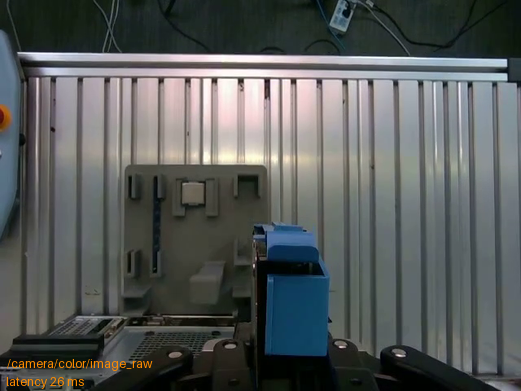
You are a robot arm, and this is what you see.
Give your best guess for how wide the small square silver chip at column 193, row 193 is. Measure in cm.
3.2

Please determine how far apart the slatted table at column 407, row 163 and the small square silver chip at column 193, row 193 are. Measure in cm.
32.9

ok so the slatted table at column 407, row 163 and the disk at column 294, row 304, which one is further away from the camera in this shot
slatted table

